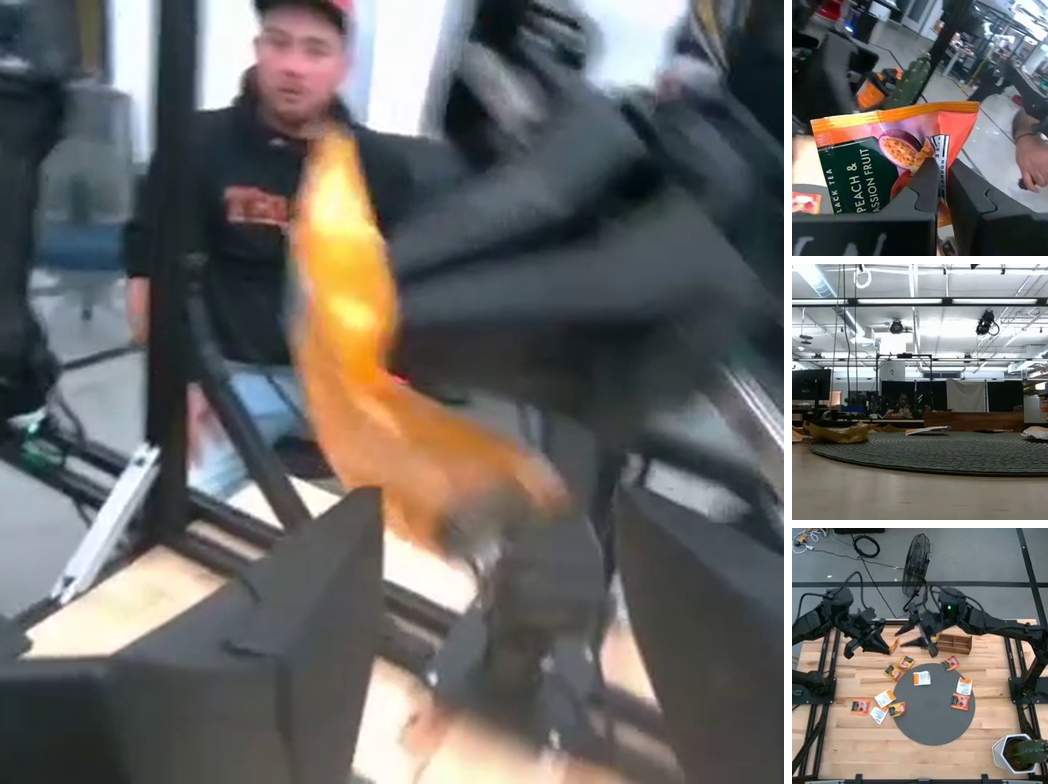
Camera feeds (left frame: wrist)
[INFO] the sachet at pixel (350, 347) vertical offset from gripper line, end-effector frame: Up 24 mm
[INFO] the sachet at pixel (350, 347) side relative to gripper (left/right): Left
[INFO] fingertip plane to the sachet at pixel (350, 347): 9 mm
